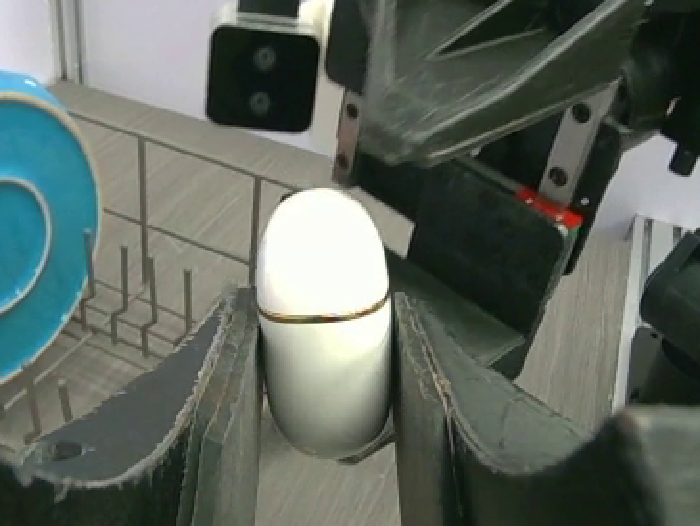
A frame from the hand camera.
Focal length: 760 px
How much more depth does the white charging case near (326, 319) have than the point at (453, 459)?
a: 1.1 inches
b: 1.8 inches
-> b
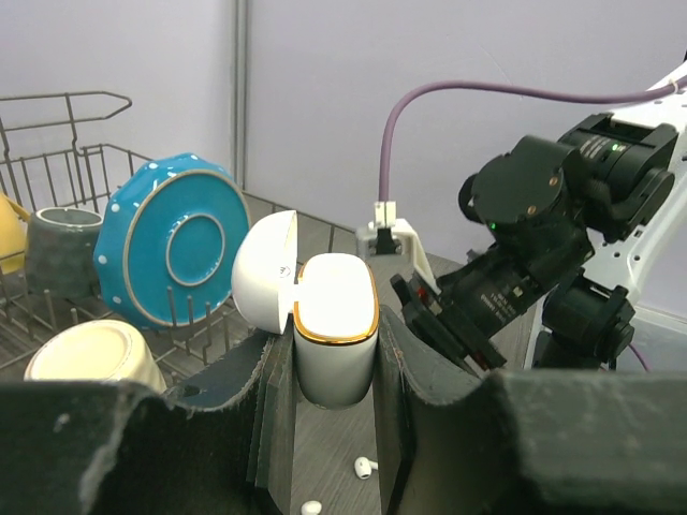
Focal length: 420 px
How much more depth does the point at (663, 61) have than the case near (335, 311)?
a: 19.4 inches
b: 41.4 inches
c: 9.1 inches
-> a
